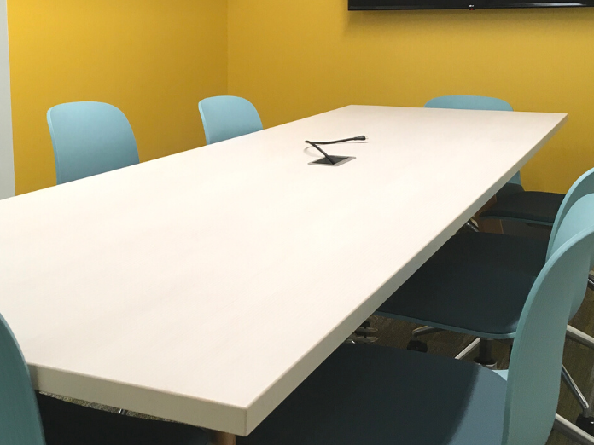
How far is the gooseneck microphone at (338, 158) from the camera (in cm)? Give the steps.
Opposite edges: (305, 142), (365, 137)
Physical span across the view ≈ 19.4 cm
Apparent span = √((365 - 305)² + (142 - 137)²) = 60 px
Focal length ≈ 810 px
Depth = focal length × physical span / apparent span = 810 × 19.4 / 60 = 261.9 cm
